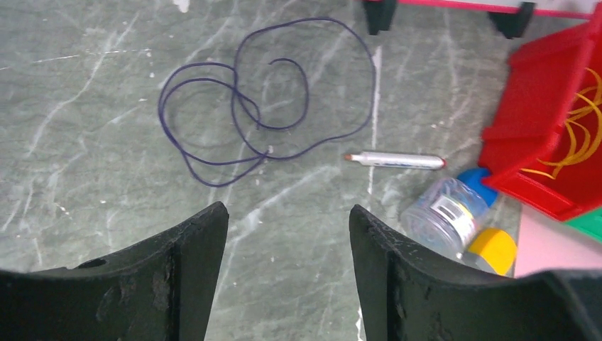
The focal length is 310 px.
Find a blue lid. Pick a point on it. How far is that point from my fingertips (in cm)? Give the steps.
Where the fingertips would meet: pixel (287, 208), depth: about 14.9 cm
Blue lid: pixel (473, 175), depth: about 31.4 cm
Ahead = object depth - fingertip depth = 31.4 - 14.9 = 16.5 cm
Right of the fingertips: about 18.5 cm
Down from the fingertips: about -1.4 cm
Total distance = sqrt(ahead^2 + right^2 + down^2) = sqrt(16.5^2 + 18.5^2 + (-1.4)^2) = 24.8 cm
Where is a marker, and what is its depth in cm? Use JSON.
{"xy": [414, 161], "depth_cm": 30.1}
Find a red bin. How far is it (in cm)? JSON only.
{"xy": [527, 138], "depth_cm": 28.0}
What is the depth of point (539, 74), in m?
0.301
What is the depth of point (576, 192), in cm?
32.5
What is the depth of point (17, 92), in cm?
21.5
